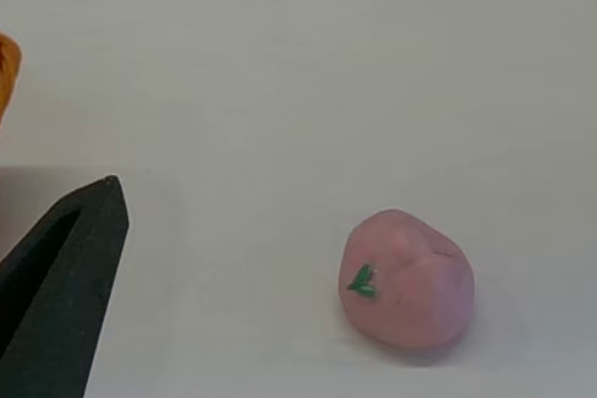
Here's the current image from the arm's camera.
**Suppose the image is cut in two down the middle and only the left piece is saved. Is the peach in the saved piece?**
no

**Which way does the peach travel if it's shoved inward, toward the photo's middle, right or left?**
left

